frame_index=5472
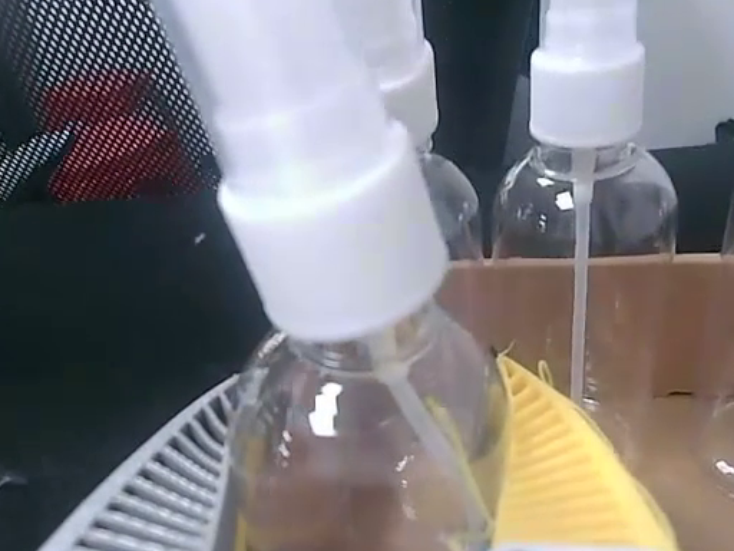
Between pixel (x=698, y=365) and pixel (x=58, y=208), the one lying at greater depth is pixel (x=58, y=208).
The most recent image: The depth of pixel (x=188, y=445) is 9.9 cm.
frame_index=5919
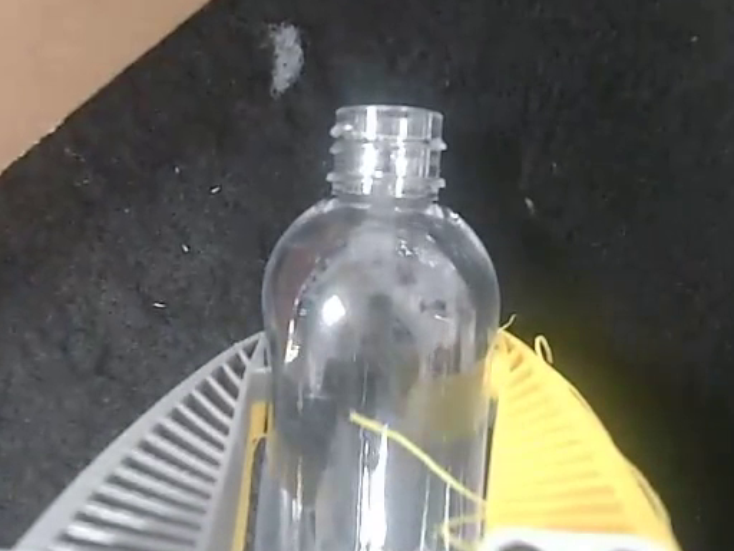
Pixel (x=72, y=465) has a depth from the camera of 15.5 cm.
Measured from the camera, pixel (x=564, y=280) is 13.6 cm away.
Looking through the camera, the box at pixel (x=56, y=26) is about 11.1 cm away.
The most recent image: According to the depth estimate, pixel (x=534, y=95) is 13.2 cm from the camera.
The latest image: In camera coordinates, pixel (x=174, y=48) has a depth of 14.0 cm.
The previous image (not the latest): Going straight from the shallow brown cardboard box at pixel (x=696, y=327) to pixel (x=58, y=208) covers 34.7 cm.
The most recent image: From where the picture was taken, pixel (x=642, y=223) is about 13.3 cm away.
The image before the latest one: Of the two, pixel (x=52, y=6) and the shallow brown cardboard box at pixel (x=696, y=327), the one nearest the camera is the shallow brown cardboard box at pixel (x=696, y=327).
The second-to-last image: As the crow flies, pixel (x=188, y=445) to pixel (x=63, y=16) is 27.4 cm.
